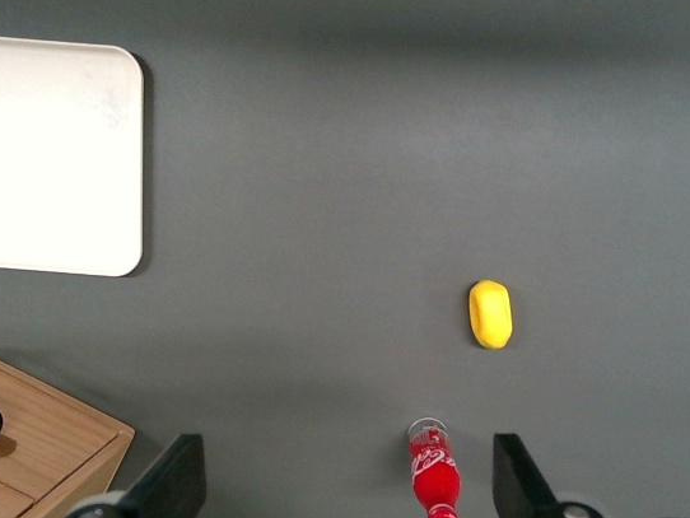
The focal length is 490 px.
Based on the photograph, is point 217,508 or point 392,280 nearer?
point 392,280

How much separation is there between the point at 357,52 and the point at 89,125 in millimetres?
327

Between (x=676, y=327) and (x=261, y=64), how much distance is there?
602mm

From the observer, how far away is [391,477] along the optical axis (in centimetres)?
63.4

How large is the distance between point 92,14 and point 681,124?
70.0 centimetres

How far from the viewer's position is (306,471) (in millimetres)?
640

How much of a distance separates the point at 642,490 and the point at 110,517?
0.728 metres

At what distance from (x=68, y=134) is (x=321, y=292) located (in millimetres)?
354

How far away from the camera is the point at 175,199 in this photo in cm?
60.6

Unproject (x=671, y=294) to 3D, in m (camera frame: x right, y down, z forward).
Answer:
(0.407, 0.044, 0.584)

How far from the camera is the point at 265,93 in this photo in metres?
0.585

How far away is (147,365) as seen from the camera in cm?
63.4

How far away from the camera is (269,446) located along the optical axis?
2.094 ft

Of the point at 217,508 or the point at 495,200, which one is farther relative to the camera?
the point at 217,508

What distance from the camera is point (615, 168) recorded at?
570 millimetres

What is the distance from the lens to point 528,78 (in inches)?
22.23

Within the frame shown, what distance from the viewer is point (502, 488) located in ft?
0.400

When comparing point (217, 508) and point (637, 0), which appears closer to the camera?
point (637, 0)

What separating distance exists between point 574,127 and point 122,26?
0.539 meters

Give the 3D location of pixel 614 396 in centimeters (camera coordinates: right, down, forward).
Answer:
(34.7, 17.7, 60.3)

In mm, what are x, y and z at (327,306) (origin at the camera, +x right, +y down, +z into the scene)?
(-21, 59, 611)
